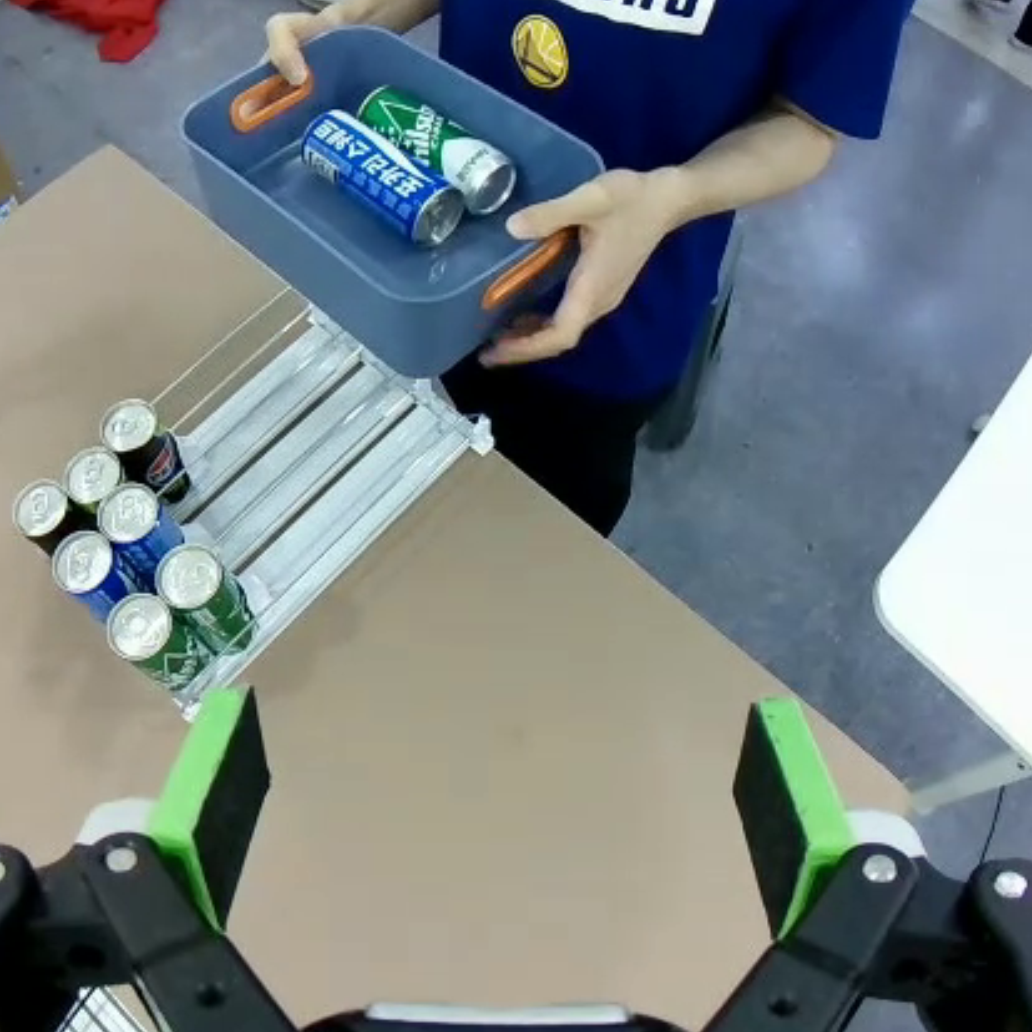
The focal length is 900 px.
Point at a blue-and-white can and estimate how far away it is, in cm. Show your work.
Location: (407, 195)
Edges: (362, 206), (400, 150)
Size in pixels = √((400 - 362)² + (206 - 150)²) = 68 px
Actual size ≈ 5.0 cm
Distance from the camera = focal length · actual size / size in pixels = 900 · 5.0 / 68 = 66.2 cm
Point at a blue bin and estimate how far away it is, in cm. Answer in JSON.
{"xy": [420, 305], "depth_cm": 54.9}
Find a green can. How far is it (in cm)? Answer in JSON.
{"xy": [430, 138], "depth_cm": 65.1}
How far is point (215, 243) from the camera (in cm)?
97.6
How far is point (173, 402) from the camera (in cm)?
87.9
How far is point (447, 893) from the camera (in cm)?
66.9
